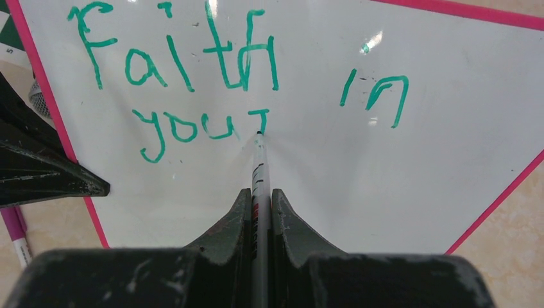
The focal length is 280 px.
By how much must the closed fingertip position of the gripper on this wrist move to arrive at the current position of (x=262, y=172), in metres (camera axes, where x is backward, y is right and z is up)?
(-0.009, -0.002, 0.011)

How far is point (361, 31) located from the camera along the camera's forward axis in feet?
0.494

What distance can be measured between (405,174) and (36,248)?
385mm

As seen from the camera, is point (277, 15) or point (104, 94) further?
point (104, 94)

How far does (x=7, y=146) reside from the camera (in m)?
0.176

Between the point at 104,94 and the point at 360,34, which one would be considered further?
the point at 104,94

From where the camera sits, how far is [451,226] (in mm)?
248

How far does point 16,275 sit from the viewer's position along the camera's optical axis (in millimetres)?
298

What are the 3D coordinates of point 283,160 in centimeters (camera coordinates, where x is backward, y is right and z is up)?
(-20.7, 0.8, -0.3)

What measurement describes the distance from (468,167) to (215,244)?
211mm

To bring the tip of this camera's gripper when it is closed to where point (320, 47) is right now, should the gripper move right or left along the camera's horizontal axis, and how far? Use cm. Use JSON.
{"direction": "right", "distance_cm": 3.1}

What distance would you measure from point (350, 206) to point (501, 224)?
275 mm

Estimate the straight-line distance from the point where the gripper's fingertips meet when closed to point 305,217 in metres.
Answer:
0.106

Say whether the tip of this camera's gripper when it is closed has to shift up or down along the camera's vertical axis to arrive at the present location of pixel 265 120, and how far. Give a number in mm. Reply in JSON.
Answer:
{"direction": "up", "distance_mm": 45}

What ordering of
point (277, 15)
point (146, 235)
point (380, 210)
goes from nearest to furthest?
point (277, 15) < point (380, 210) < point (146, 235)

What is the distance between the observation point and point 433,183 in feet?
0.712

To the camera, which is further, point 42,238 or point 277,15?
point 42,238

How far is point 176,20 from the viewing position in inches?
5.90

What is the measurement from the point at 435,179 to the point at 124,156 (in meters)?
0.240

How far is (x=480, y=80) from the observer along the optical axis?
16.5 cm

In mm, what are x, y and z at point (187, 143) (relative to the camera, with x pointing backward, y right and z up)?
(-200, -61, 9)

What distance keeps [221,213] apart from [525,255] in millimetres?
405

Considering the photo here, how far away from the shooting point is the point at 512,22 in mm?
146

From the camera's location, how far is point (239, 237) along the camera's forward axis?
7.9 centimetres

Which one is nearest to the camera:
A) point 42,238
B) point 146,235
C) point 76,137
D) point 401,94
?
point 401,94

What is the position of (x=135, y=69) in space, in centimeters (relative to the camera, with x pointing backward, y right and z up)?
(-16.7, -8.3, 5.2)

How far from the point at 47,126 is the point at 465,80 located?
28.9cm
